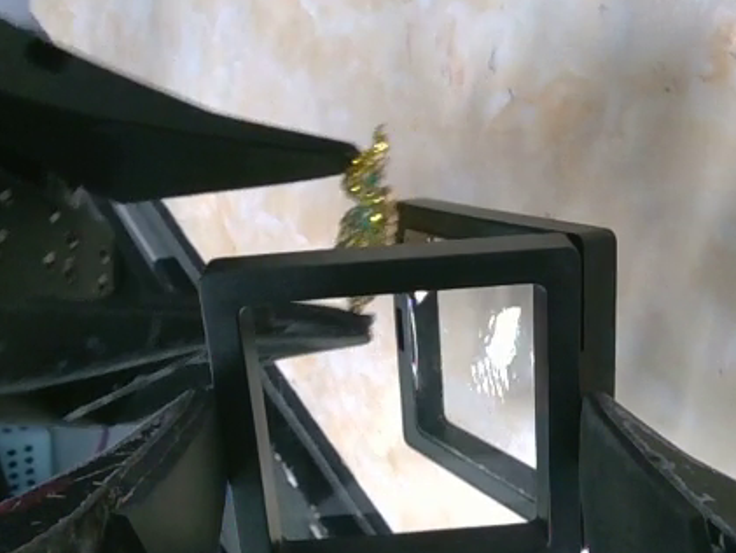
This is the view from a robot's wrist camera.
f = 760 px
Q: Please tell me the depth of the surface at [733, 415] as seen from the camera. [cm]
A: ~16.3 centimeters
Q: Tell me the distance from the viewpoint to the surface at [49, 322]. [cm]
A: ~15.8 centimeters
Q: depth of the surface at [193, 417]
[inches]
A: ~5.0 inches
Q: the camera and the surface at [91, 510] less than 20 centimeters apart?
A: yes
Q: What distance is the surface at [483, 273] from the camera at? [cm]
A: ~13.4 centimeters
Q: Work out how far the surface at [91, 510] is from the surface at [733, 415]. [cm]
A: ~13.6 centimeters
